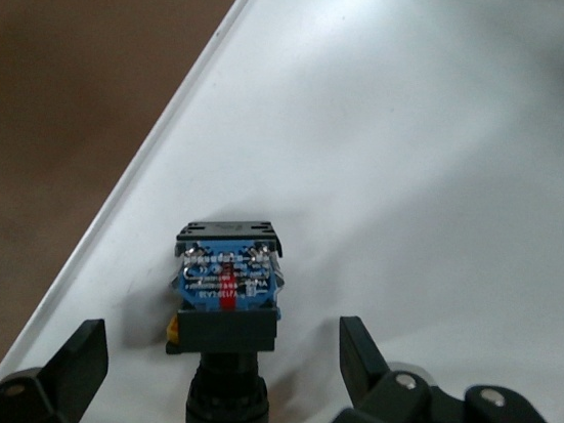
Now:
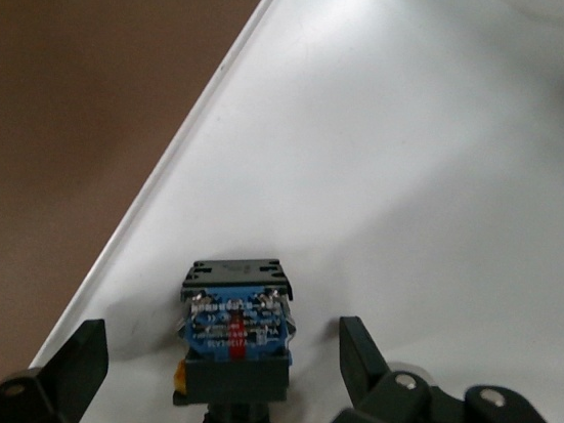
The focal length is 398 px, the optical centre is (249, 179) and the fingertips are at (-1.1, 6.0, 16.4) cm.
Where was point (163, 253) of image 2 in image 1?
[158, 214]
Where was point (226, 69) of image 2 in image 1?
[222, 35]
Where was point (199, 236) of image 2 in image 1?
[193, 198]
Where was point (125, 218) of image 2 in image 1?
[121, 180]
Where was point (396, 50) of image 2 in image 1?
[393, 26]
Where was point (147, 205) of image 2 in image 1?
[144, 167]
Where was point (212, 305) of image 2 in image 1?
[205, 257]
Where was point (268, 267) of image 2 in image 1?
[259, 226]
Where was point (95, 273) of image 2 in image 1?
[94, 232]
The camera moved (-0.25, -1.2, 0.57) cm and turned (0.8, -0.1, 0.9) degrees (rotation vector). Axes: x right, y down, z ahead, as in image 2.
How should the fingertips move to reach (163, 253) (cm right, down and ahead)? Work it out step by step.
Match in image 1: (158, 214)
Lens distortion: small
Corrected for the turn = (158, 214) rotated by (-0.8, 0.1, -0.9) degrees = (159, 221)
Parallax in y = 221 - 253 = -32 px
Pixels from centre = 221 - 179 = 42 px
Depth = (focal length * move down - pixels from centre * move ahead) / parallax = (398 * (-1.2) - 42 * 0.57) / (-32) = (-477.6 - 23.94) / (-32) = -501.54 / (-32) = 15.7 cm
Right of the camera = (x - centre x) * depth / focal length = (163 - 249) * 15.7 / 398 = -3.4 cm
Down from the camera = (y - centre y) * depth / focal length = (253 - 179) * 15.7 / 398 = 2.9 cm
Offset = (right, down, depth) - fingertips = (-3.4, 2.9, 15.7) - (-1.1, 6.0, 16.4) = (-2.3, -3.1, -0.7) cm
Between the fingers? no
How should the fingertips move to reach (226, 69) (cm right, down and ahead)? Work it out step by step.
Match in image 1: (222, 35)
Lens distortion: small
Corrected for the turn = (222, 35) rotated by (-0.8, 0.1, -0.9) degrees = (221, 42)
Parallax in y = 42 - 69 = -27 px
Pixels from centre = 42 - 179 = -137 px
Depth = (focal length * move down - pixels from centre * move ahead) / parallax = (398 * (-1.2) - (-137) * 0.57) / (-27) = (-477.6 - (-78.09)) / (-27) = -399.51 / (-27) = 14.8 cm
Right of the camera = (x - centre x) * depth / focal length = (226 - 249) * 14.8 / 398 = -0.9 cm
Down from the camera = (y - centre y) * depth / focal length = (69 - 179) * 14.8 / 398 = -4.1 cm
Offset = (right, down, depth) - fingertips = (-0.9, -4.1, 14.8) - (-1.1, 6.0, 16.4) = (0.2, -10.1, -1.6) cm
Between the fingers? no
